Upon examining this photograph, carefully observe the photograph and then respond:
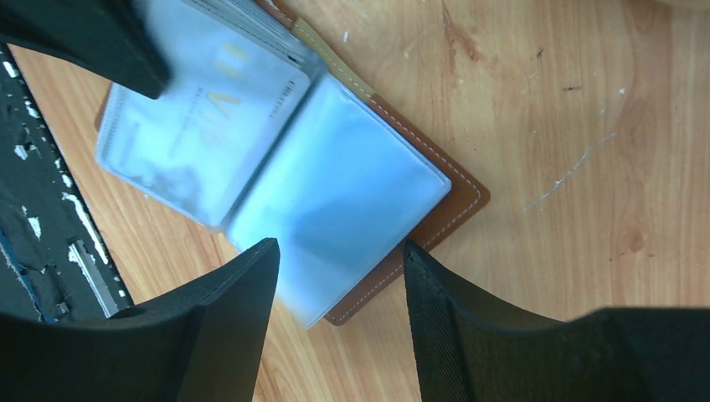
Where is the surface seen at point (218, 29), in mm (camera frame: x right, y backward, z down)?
(-46, -123, -58)

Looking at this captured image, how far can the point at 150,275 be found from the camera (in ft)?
0.666

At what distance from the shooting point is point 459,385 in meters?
0.069

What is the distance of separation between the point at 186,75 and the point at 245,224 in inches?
2.53

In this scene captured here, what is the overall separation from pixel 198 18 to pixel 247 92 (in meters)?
0.028

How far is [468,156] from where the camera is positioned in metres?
0.151

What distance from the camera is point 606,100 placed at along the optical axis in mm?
135

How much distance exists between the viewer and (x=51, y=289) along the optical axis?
22.1cm

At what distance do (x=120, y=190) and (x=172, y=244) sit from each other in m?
0.039

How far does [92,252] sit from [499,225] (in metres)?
0.220

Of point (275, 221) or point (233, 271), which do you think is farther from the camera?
point (275, 221)

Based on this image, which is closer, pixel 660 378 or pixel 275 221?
pixel 660 378

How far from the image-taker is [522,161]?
14.8 centimetres

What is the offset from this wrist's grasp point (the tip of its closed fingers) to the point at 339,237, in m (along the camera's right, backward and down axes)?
(0.001, 0.004, -0.004)

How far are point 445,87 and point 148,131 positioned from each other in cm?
12.1

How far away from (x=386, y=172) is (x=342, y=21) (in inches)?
2.50

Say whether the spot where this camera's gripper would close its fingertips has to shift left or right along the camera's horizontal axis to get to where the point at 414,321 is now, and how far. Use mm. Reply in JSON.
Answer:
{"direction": "right", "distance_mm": 26}

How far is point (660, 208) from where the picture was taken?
14.4 centimetres

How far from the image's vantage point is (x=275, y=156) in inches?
5.71

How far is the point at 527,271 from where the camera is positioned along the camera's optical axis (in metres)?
0.163

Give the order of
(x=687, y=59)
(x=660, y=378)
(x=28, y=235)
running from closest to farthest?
(x=660, y=378)
(x=687, y=59)
(x=28, y=235)

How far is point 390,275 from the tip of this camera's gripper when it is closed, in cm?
3.8

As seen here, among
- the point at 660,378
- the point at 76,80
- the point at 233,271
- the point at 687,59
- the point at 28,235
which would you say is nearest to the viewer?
the point at 660,378

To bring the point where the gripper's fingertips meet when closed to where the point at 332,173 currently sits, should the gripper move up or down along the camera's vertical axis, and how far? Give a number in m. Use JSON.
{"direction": "up", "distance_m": 0.029}

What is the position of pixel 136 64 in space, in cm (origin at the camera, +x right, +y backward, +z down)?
(-7.1, -11.7, -4.4)

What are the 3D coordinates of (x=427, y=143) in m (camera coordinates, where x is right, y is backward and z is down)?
(0.032, -0.151, -0.023)

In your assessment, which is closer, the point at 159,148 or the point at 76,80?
the point at 159,148
